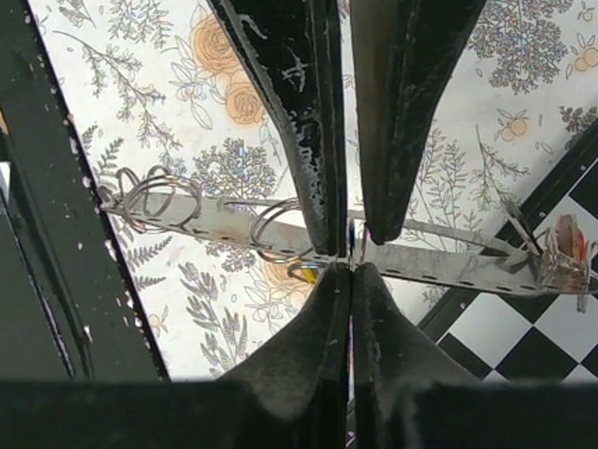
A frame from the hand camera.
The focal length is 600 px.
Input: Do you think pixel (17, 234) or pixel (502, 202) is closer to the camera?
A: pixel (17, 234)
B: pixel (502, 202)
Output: B: pixel (502, 202)
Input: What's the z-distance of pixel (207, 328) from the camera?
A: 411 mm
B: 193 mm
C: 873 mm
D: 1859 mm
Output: A: 411 mm
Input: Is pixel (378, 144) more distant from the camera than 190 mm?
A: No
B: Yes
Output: A: No
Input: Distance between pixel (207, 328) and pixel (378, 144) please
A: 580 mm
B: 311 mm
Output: B: 311 mm
